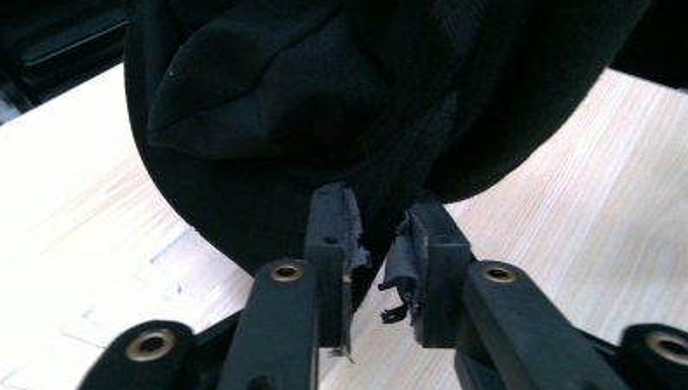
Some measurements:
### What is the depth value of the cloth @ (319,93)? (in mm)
Somewhere near 134 millimeters.

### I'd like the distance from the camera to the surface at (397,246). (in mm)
That's 94 millimeters.

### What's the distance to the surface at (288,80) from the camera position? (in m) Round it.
It's 0.13 meters away.

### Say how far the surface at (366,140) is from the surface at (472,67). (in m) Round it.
That's roughly 0.04 meters.

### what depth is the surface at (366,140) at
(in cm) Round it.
It's roughly 13 centimeters from the lens.

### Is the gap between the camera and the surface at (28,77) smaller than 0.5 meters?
No

